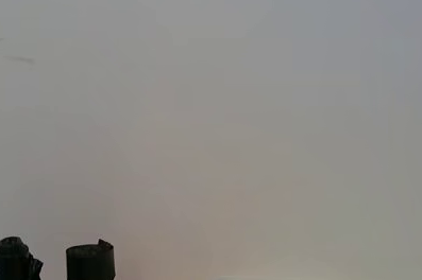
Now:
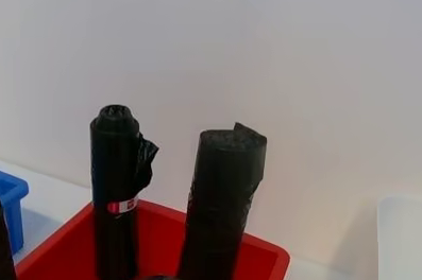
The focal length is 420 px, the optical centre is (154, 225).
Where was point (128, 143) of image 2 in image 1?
[20, 262]
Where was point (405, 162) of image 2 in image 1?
[230, 253]
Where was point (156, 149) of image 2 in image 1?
[41, 263]
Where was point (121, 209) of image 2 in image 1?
out of view
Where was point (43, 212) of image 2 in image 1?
out of view
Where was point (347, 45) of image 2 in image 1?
[170, 180]
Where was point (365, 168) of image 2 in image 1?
[206, 260]
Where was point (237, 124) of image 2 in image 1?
[100, 240]
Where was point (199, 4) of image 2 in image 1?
[73, 163]
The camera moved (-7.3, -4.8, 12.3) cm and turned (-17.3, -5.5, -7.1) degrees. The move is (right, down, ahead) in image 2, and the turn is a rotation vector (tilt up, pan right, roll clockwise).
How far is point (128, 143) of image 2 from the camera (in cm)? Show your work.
Match in image 1: (20, 262)
Lens distortion: small
With the camera's turn undone = (20, 262) rotated by (17.3, 5.5, 7.1) degrees = (65, 120)
Parallax in x = 65 - 128 = -63 px
Pixels from centre = 65 - 154 = -89 px
Depth = (focal length * move right - pixels from centre * move ahead) / parallax = (420 * (-7.3) - (-89) * 12.3) / (-63) = (-3066 - (-1094.7)) / (-63) = -1971.3 / (-63) = 31.3 cm
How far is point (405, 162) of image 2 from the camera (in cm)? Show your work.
Match in image 1: (230, 253)
Lens distortion: small
With the camera's turn undone = (230, 253) rotated by (17.3, 5.5, 7.1) degrees = (279, 136)
Parallax in x = 279 - 405 = -126 px
Pixels from centre = 279 - 154 = 125 px
Depth = (focal length * move right - pixels from centre * move ahead) / parallax = (420 * (-7.3) - 125 * 12.3) / (-126) = (-3066 - 1537.5) / (-126) = -4603.5 / (-126) = 36.5 cm
